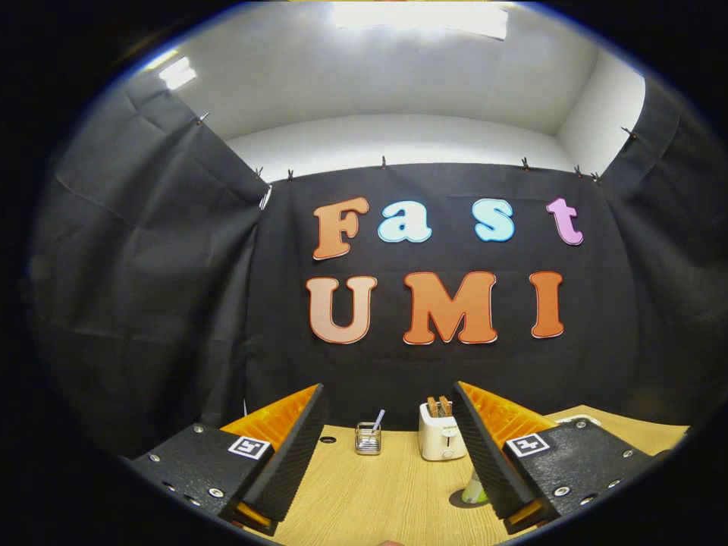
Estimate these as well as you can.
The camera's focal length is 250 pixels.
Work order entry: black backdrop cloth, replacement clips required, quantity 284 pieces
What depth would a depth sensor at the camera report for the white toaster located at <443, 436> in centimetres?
42.9
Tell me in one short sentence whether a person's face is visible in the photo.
No, there is no face visible in the photo.
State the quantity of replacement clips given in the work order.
284 pieces
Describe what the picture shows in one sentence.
A fisheye view past two black and orange gripper jaws shows a wooden table with a white toaster and a small wire holder, in front of black cloth with colourful letters spelling "Fast UMI".
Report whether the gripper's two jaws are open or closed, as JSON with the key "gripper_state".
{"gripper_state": "open"}
